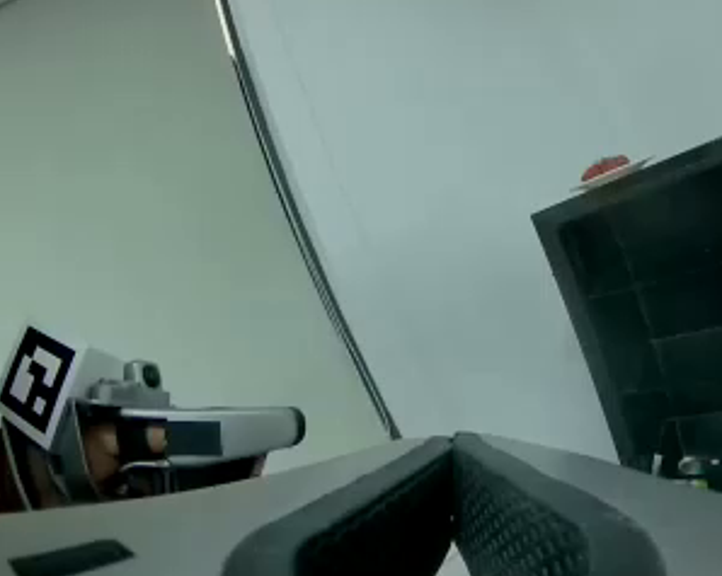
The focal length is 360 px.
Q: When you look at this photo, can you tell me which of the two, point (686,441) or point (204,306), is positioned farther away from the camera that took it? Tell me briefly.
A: Point (204,306) is deeper.
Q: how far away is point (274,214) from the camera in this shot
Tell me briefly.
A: It's about 41.2 in away.
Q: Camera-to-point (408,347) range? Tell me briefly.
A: 36.7 in, roughly.
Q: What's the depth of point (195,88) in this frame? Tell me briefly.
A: Looks like 40.4 in.
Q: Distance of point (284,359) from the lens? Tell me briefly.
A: Roughly 40.4 in from the viewpoint.
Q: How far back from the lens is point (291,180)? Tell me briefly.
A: Around 36.5 in.
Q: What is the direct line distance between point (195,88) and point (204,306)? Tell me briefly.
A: Straight line: 25.4 in.
